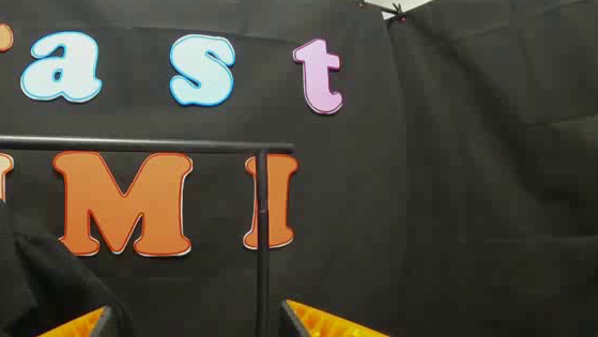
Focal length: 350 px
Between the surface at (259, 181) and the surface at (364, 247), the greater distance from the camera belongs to the surface at (364, 247).
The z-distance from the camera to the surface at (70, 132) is 0.77 m.
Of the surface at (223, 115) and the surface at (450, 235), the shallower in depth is the surface at (223, 115).
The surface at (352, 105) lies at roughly 1.28 m from the camera.
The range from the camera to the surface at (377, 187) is 1.29 m.
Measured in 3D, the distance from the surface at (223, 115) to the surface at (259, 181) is 0.55 m.
